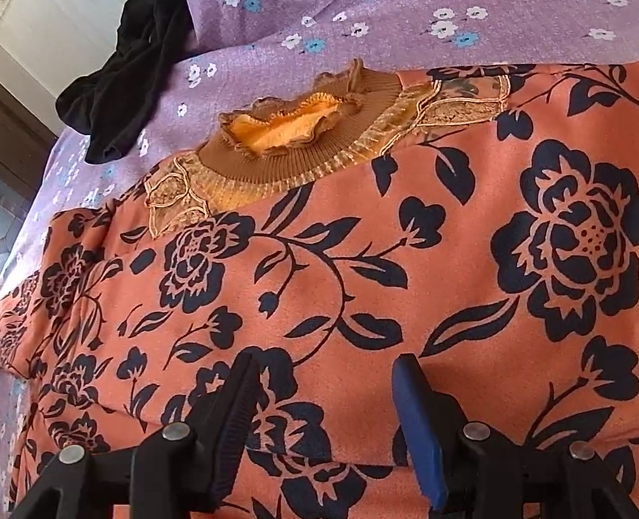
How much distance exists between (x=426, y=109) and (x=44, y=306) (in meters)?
0.344

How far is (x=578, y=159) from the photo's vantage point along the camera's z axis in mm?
115

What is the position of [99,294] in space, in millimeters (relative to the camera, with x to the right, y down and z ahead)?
(-168, 27, 242)

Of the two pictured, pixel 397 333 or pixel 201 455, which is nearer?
pixel 201 455

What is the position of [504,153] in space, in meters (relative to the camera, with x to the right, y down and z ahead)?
(0.083, -0.048, 0.144)

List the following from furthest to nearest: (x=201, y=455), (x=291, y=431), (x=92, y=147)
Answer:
1. (x=92, y=147)
2. (x=291, y=431)
3. (x=201, y=455)

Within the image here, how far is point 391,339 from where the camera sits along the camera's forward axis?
0.445 ft

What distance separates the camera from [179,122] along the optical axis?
0.370m

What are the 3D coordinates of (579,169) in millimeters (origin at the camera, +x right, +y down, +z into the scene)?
(102, -36, 114)

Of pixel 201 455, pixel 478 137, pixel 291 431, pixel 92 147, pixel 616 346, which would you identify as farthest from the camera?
pixel 92 147

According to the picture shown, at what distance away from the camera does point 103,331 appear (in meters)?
0.219

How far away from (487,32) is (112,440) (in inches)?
14.83

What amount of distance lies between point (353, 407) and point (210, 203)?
17.5cm

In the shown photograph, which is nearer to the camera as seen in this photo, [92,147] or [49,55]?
[92,147]

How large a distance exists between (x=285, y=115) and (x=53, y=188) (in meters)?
0.547

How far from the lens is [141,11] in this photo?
46.5 centimetres

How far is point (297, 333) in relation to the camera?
0.506 feet

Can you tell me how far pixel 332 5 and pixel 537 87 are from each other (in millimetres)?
280

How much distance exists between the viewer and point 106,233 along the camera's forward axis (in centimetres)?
30.1

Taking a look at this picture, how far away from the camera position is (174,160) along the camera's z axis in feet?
0.910

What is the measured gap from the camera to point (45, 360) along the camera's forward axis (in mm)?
234

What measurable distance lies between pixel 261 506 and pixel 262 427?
0.035 m

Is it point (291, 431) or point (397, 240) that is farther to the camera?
point (397, 240)
